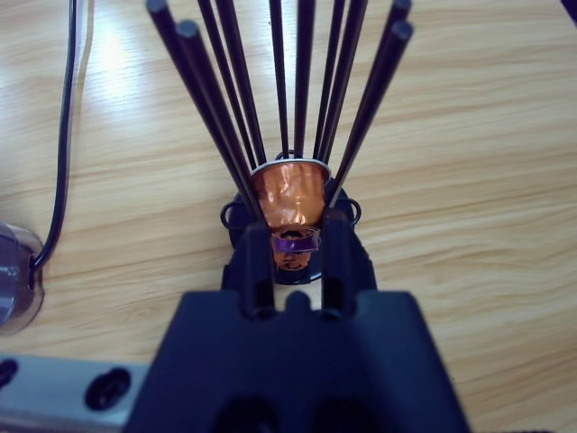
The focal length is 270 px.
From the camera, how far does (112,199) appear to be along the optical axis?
240 millimetres

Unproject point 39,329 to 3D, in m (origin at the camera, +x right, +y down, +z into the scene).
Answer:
(-0.210, 0.082, 0.213)

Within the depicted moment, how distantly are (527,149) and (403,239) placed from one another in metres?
0.163

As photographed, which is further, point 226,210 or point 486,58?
point 486,58

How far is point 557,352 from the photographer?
21.9 cm

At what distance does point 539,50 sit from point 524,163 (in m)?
0.153

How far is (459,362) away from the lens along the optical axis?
0.709 ft

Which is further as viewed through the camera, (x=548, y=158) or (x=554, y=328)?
(x=548, y=158)

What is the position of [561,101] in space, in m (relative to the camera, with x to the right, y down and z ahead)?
(0.285, -0.137, 0.276)

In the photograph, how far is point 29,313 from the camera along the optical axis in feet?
0.684

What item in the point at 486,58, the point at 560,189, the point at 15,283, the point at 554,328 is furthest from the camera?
the point at 486,58

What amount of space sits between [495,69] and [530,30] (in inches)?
3.39

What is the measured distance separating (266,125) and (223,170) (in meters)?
0.061

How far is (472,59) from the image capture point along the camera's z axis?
0.933 feet

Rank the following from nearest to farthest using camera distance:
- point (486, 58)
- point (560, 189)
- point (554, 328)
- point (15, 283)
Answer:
point (15, 283), point (554, 328), point (560, 189), point (486, 58)

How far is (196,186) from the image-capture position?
0.245 metres

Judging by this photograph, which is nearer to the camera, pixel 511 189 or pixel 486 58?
pixel 511 189

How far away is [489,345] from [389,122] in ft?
0.715

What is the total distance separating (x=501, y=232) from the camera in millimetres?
242

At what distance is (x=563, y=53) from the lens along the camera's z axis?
291 millimetres

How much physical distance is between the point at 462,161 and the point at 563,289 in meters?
0.145

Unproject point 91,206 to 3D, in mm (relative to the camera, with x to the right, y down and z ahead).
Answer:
(-183, -21, 239)

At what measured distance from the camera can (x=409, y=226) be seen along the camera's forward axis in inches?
9.50
